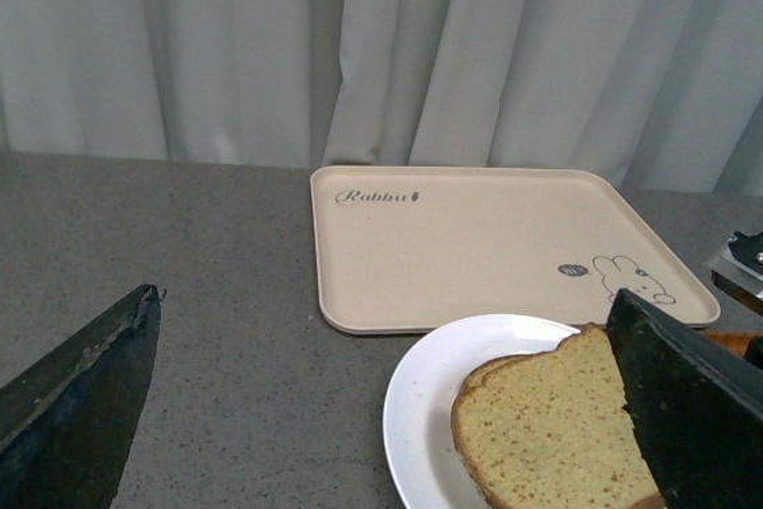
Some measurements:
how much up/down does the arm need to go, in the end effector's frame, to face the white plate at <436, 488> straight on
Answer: Measured in the wrist cam image, the white plate at <436, 488>'s vertical distance from the end effector's aim line is 25 cm down.
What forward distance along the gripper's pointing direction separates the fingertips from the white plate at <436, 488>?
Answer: The along-axis distance from the fingertips to the white plate at <436, 488> works out to 12 cm.
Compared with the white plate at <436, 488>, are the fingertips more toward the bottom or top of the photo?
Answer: The fingertips are nearer the top of the photo than the white plate at <436, 488>.
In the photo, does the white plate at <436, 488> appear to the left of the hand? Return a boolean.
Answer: false
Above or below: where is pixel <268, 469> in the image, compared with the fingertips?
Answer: Pixel <268, 469> appears below the fingertips in the image.
